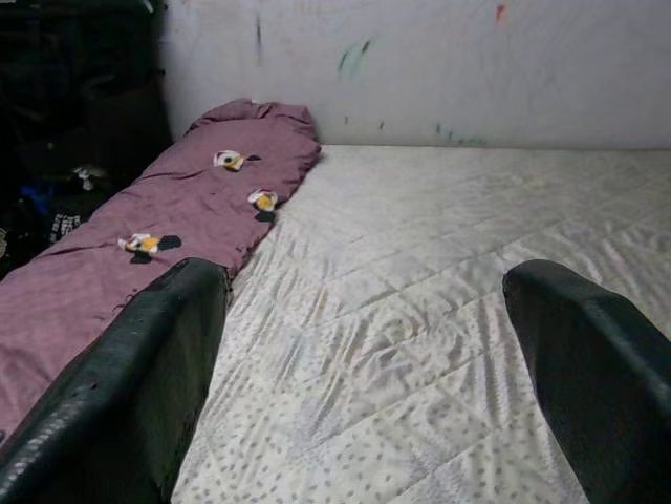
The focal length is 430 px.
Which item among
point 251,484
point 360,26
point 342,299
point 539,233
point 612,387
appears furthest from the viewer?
point 360,26

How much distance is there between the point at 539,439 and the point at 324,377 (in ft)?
0.917

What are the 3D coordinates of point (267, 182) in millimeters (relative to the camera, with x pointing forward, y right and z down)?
(1138, -172, -174)

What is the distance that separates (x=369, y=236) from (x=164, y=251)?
434 mm

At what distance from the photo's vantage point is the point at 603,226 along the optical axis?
0.918 meters

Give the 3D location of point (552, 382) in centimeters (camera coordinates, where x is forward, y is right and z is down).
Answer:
(8.5, 4.3, 2.7)

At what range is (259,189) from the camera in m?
1.094

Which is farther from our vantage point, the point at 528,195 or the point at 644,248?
the point at 528,195

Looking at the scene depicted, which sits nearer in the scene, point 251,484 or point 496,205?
point 251,484

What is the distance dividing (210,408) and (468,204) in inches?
29.45

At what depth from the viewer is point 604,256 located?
822 millimetres

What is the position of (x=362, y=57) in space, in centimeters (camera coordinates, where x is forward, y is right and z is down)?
(133.7, 9.2, -59.5)

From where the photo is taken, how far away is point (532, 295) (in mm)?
91

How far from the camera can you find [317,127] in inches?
58.05

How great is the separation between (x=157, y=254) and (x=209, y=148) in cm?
52.5

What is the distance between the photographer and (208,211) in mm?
1031

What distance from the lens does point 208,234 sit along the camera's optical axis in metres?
0.946

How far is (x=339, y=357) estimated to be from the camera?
25.19 inches

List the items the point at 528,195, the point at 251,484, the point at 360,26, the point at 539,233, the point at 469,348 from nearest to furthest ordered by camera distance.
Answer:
the point at 251,484, the point at 469,348, the point at 539,233, the point at 528,195, the point at 360,26

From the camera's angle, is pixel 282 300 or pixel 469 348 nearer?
pixel 469 348

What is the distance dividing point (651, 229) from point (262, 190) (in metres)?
0.868

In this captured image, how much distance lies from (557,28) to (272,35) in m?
0.837

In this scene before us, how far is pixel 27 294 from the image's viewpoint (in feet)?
2.669
